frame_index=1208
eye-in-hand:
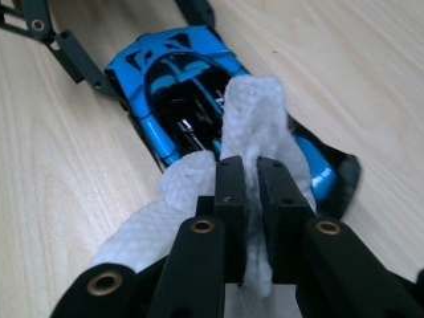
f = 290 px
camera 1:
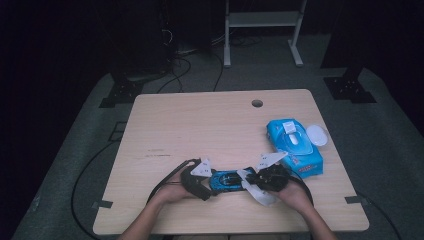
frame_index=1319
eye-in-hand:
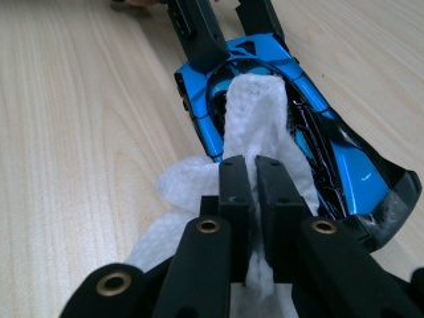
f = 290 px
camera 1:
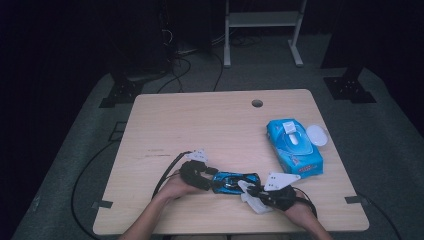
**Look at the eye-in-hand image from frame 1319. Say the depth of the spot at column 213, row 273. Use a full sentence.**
The scene depth at the spot at column 213, row 273 is 5.2 cm.

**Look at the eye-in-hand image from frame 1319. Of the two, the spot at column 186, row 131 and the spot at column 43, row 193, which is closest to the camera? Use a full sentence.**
Of the spot at column 186, row 131 and the spot at column 43, row 193, the lower depth value goes to the spot at column 43, row 193.

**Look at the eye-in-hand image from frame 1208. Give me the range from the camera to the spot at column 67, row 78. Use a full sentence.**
The spot at column 67, row 78 sits 18.2 cm from the camera.

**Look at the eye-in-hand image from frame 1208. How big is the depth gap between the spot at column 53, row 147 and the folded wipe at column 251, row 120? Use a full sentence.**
The distance from the camera to the spot at column 53, row 147 exceeds that to the folded wipe at column 251, row 120 by 7.0 cm.

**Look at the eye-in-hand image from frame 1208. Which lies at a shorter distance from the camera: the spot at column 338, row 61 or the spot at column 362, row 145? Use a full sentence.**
Between the spot at column 338, row 61 and the spot at column 362, row 145, the one more in the foreground is the spot at column 362, row 145.

